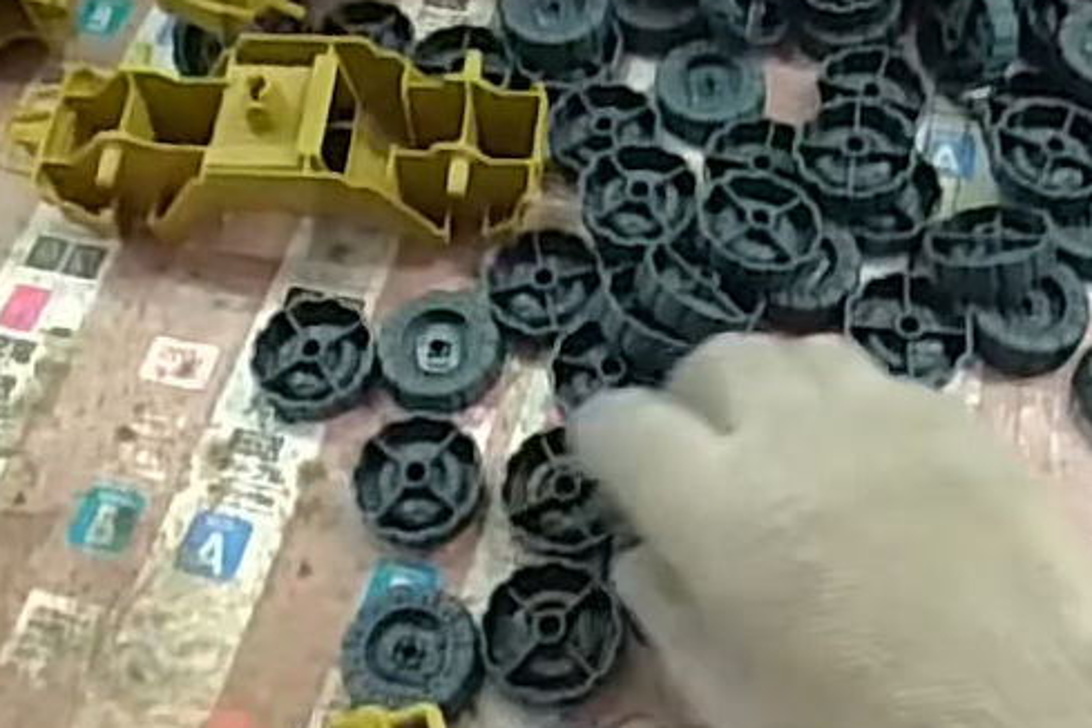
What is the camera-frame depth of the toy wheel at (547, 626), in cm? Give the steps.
Edge pixels: (480, 632), (632, 632)
Physical size parallel to the image plane ≈ 4.3 cm
Apparent size = 632 - 480 = 152 px
Focal length ≈ 1380 px
Depth = focal length × physical size / apparent size = 1380 × 4.3 / 152 = 39.0 cm
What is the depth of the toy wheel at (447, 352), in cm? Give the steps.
Edge pixels: (374, 352), (506, 352)
Physical size parallel to the image plane ≈ 4.2 cm
Apparent size = 506 - 374 = 132 px
Depth = focal length × physical size / apparent size = 1380 × 4.2 / 132 = 43.9 cm
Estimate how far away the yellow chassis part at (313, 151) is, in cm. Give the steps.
Edge pixels: (9, 131), (545, 144)
Physical size parallel to the image plane ≈ 18.1 cm
Apparent size = √((545 - 9)² + (144 - 131)²) = 536 px
Depth = focal length × physical size / apparent size = 1380 × 18.1 / 536 = 46.6 cm
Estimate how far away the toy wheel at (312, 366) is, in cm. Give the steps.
Edge pixels: (310, 291), (310, 423)
Physical size parallel to the image plane ≈ 4.2 cm
Apparent size = 423 - 291 = 132 px
Depth = focal length × physical size / apparent size = 1380 × 4.2 / 132 = 43.9 cm
